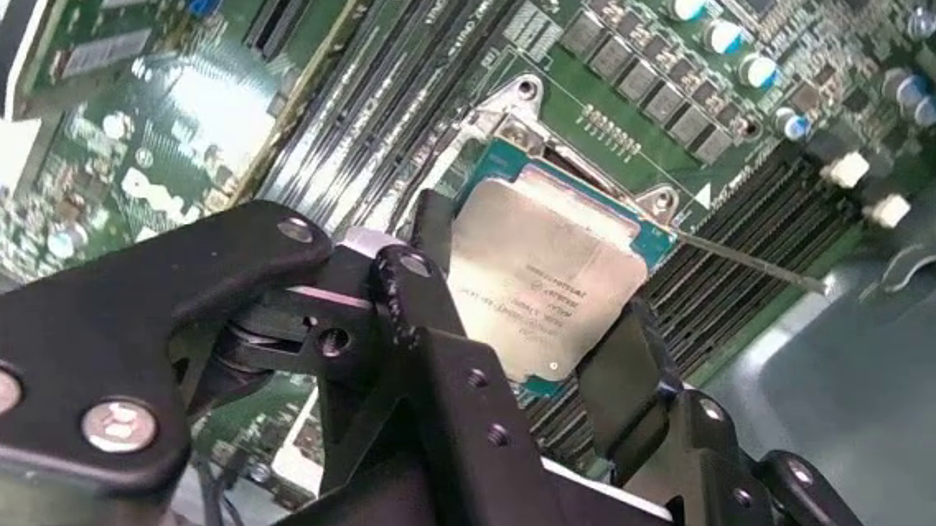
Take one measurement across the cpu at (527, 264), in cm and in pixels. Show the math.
Physical span ≈ 4.3 cm
Edges: (453, 218), (615, 319)
Span in the image = √((615 - 453)² + (319 - 218)²) = 191 px
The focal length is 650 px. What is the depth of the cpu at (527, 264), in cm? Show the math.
Depth = focal length × physical span / span in the image = 650 × 4.3 / 191 = 14.6 cm
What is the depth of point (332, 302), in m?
0.103
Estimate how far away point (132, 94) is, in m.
0.194
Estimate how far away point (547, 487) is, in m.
0.074
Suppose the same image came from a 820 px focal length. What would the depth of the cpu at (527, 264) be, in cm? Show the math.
Depth = focal length × physical span / span in the image = 820 × 4.3 / 191 = 18.5 cm
